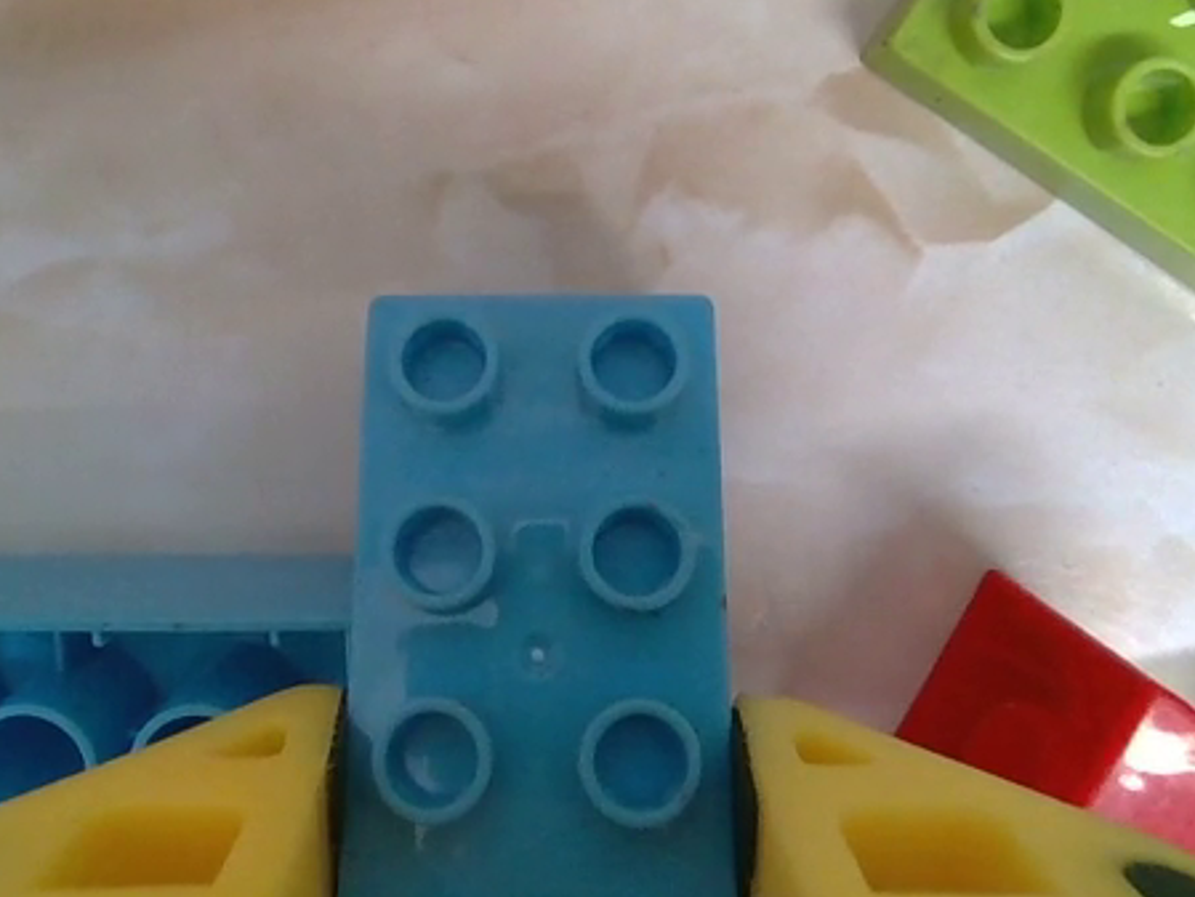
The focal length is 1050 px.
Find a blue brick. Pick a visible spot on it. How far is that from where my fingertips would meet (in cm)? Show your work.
Where the fingertips would meet: at (542, 750), depth ~ 9.4 cm
Blue brick: at (538, 493), depth ~ 8.4 cm
Forward = object depth - fingertip depth = 8.4 - 9.4 = -1.0 cm
Right of the fingertips ~ 0.0 cm
Down from the fingertips ~ -2.4 cm
Total distance = sqrt(forward**2 + right**2 + down**2) = sqrt((-1.0)**2 + 0.0**2 + (-2.4)**2) = 2.6 cm
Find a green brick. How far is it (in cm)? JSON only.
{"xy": [1191, 70], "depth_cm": 9.6}
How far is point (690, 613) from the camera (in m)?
0.082
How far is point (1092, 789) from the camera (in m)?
0.088
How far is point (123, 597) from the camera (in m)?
0.102
